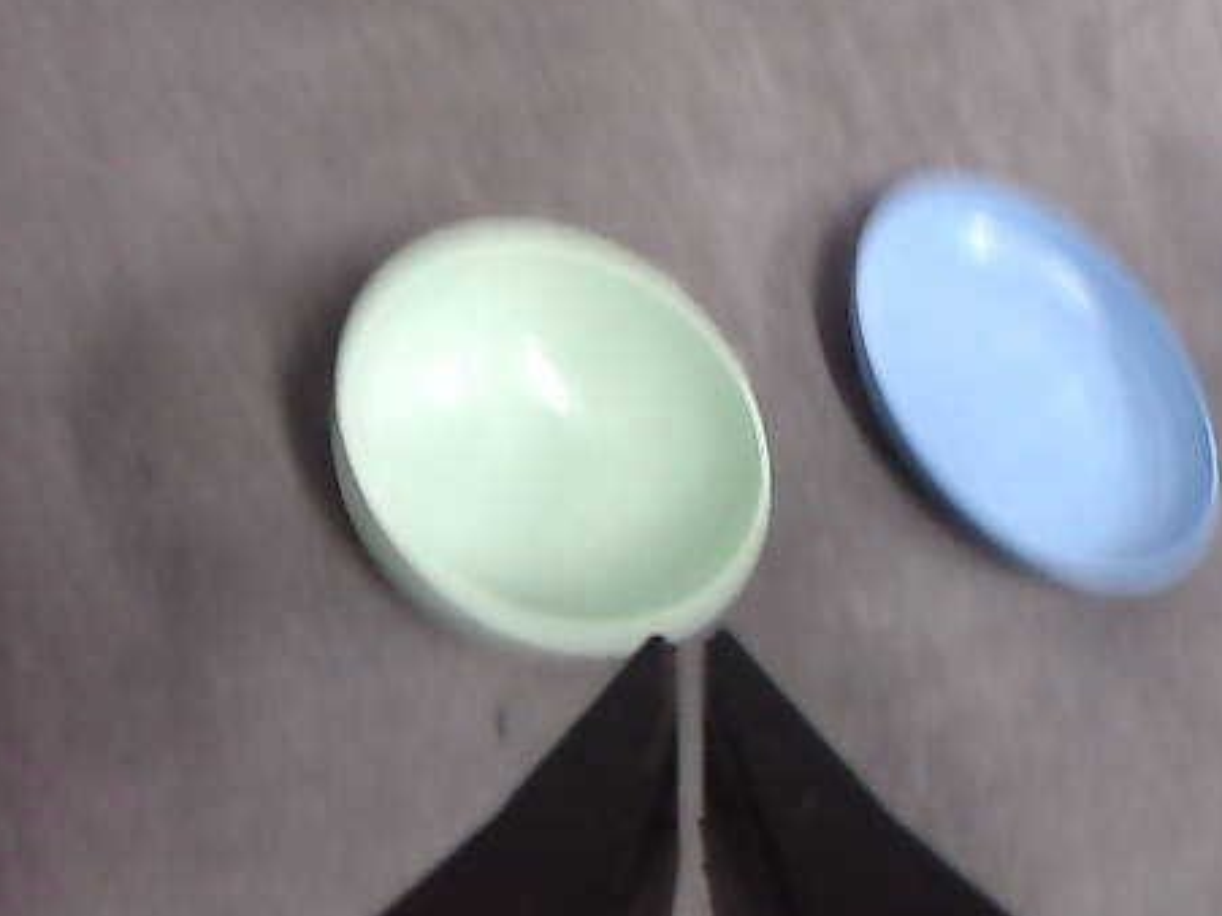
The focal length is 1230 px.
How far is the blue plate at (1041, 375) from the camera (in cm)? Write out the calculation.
Physical span ≈ 20.6 cm
Edge pixels: (865, 220), (1202, 557)
Span in the image = sqrt((1202 - 865)^2 + (557 - 220)^2) = 477 px
Depth = focal length * physical span / span in the image = 1230 * 20.6 / 477 = 53.1 cm
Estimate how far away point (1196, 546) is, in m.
0.536
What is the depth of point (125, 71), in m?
0.404
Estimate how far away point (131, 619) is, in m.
0.326
